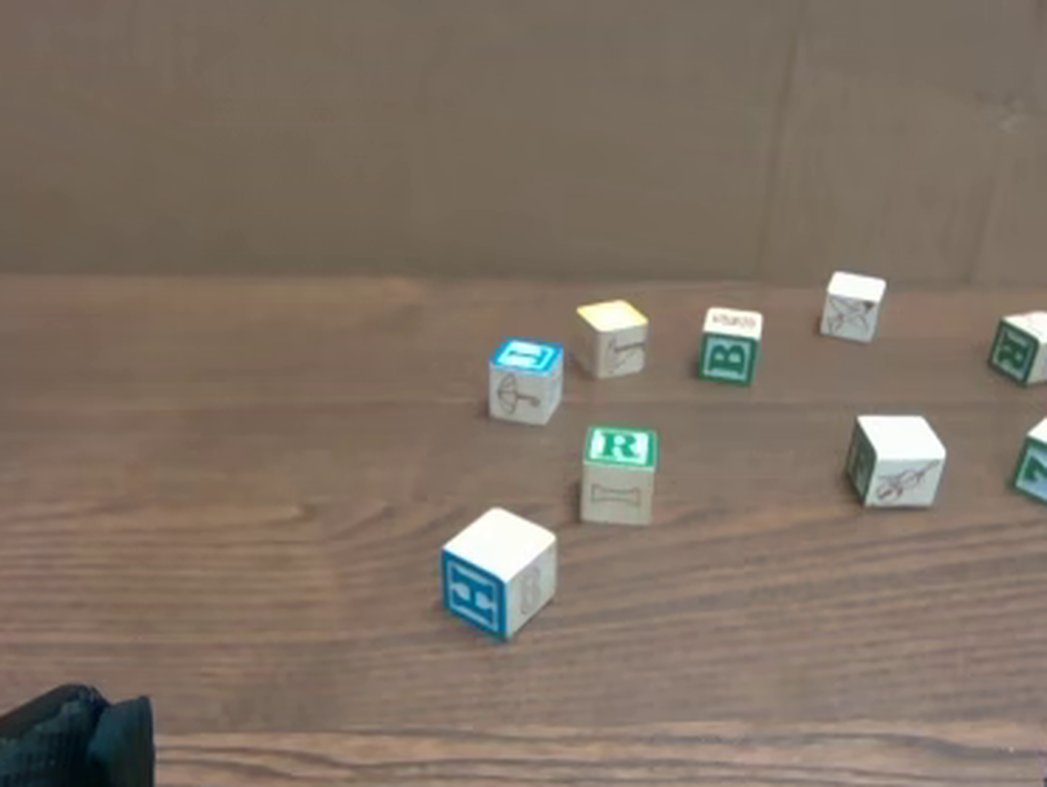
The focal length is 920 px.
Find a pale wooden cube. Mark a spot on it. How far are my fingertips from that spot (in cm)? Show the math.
Where the fingertips would meet: at (556, 743), depth ~ 9.5 cm
Pale wooden cube: at (496, 561), depth ~ 32.2 cm
Ahead = object depth - fingertip depth = 32.2 - 9.5 = 22.7 cm
Right of the fingertips ~ -2.3 cm
Down from the fingertips ~ 1.7 cm
Straight-line distance = sqrt(ahead**2 + right**2 + down**2) = sqrt(22.7**2 + (-2.3)**2 + 1.7**2) = 22.9 cm
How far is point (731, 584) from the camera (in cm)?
36.2
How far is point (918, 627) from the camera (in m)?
0.344
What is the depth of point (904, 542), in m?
0.388
